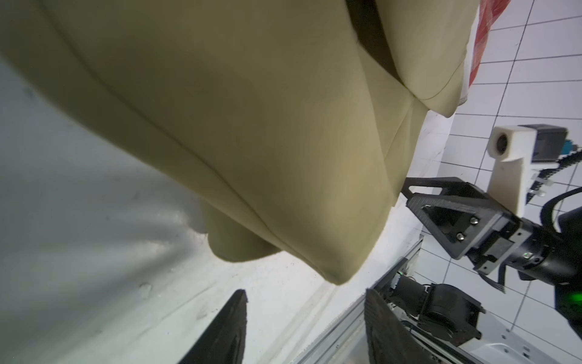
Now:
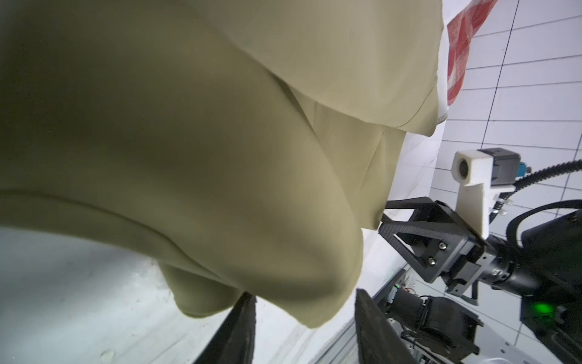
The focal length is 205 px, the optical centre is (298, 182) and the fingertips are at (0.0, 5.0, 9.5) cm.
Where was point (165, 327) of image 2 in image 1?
[199, 269]
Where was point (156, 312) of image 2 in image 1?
[192, 251]
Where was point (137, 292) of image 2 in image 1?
[177, 226]
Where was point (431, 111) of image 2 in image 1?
[455, 89]
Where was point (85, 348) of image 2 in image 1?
[126, 276]
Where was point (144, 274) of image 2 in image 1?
[185, 208]
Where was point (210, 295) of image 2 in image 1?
[242, 242]
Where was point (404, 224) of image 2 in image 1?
[434, 198]
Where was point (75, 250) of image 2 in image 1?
[123, 166]
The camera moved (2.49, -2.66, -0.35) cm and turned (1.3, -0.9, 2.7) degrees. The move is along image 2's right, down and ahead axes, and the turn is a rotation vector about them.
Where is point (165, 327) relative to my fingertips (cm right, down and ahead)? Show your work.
Same point in image 1: (199, 269)
Lens distortion: small, but non-square pixels can throw off triangulation
Estimated depth ≈ 11.6 cm
Right of the camera ≈ -7.6 cm
Down from the camera ≈ 7.7 cm
Offset = (right, down, depth) - fingertips = (-7.6, 7.7, 11.6) - (0.0, 5.0, 9.5) = (-7.6, 2.7, 2.1) cm
Between the fingers? no
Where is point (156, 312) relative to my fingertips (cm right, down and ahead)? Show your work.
Same point in image 1: (192, 251)
Lens distortion: small
With the camera's turn undone = (192, 251) rotated by (-1.3, 0.9, -2.7) degrees = (199, 261)
Parallax in y = 261 - 312 = -51 px
Pixels from centre = 261 - 182 = 79 px
Depth = (focal length × move down - pixels from centre × move ahead) / parallax = (205 × (-2.66) - 79 × (-0.35)) / (-51) = (-545.3 - (-27.65)) / (-51) = -517.65 / (-51) = 10.2 cm
Right of the camera ≈ -7.2 cm
Down from the camera ≈ 6.1 cm
Offset = (right, down, depth) - fingertips = (-7.2, 6.1, 10.2) - (0.0, 5.0, 9.5) = (-7.2, 1.1, 0.7) cm
Between the fingers? no
